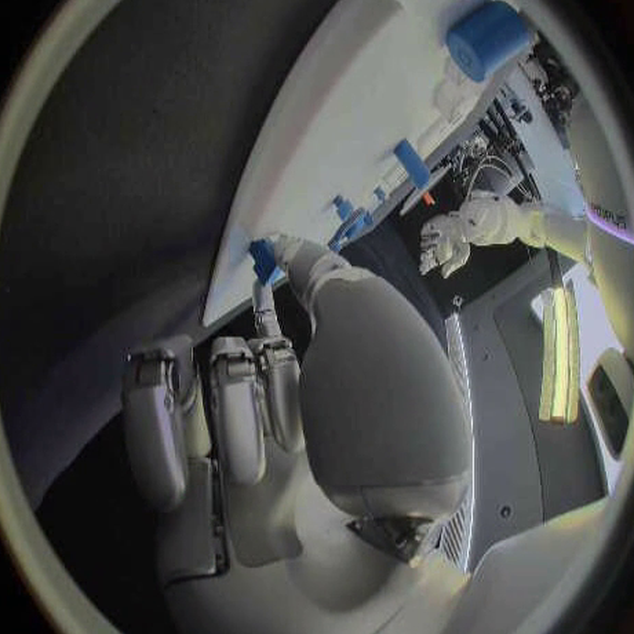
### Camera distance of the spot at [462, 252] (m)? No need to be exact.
Around 0.35 m.

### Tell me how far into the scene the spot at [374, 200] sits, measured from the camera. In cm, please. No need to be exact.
Around 30 cm.

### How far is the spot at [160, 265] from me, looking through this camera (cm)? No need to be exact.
Around 8 cm.

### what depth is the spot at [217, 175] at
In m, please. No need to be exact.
Around 0.07 m.

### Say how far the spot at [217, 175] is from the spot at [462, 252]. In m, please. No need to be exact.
Around 0.49 m.

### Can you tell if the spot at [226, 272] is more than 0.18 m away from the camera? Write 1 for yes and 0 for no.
0

